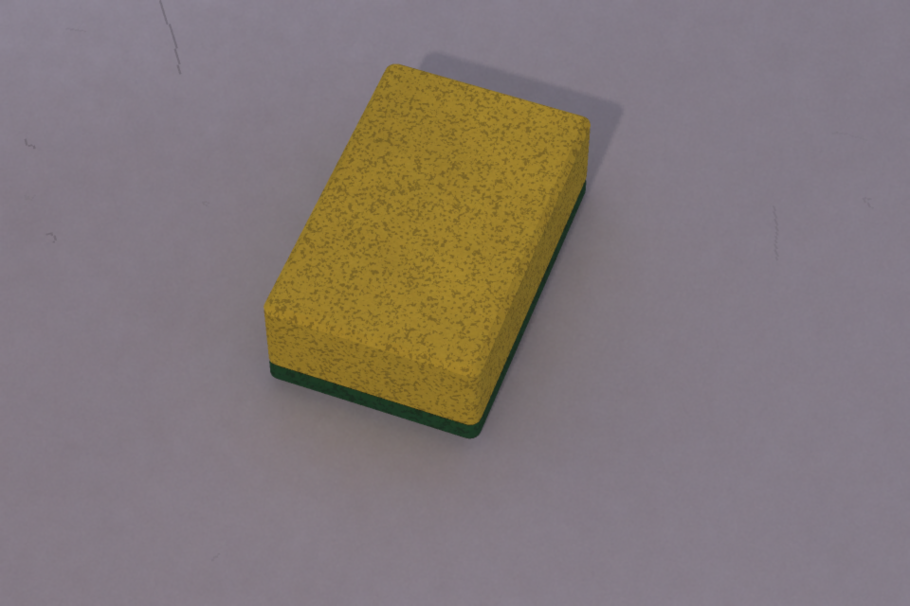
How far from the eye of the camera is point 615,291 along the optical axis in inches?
27.85

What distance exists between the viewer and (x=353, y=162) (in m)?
0.69

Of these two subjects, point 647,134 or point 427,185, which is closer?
point 427,185

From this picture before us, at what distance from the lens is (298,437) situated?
26.69 inches

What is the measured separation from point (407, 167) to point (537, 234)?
43mm

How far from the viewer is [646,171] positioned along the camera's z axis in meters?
0.73

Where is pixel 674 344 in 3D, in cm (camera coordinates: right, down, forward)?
(6.2, 1.2, 69.7)

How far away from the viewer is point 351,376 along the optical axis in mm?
673

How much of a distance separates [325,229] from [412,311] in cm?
3.7

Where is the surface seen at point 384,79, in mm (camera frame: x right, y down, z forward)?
(-20, -65, 711)

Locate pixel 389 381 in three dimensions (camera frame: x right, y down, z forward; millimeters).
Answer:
(-18, 21, 668)

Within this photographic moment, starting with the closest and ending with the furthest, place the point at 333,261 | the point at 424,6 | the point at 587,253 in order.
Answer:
the point at 333,261, the point at 587,253, the point at 424,6

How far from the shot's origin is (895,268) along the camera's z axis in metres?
0.71

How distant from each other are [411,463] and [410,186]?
0.256ft

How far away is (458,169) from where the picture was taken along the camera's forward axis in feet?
2.27

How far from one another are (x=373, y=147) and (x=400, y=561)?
0.394 ft

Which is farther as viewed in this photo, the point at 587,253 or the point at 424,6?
the point at 424,6

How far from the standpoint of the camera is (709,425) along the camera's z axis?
68.1 cm

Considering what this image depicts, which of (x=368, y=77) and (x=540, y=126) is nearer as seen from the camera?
(x=540, y=126)

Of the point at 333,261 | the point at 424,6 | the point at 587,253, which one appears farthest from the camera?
the point at 424,6

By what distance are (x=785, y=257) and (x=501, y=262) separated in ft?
0.31

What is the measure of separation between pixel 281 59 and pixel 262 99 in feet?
0.06

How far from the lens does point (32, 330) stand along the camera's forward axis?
2.293 feet
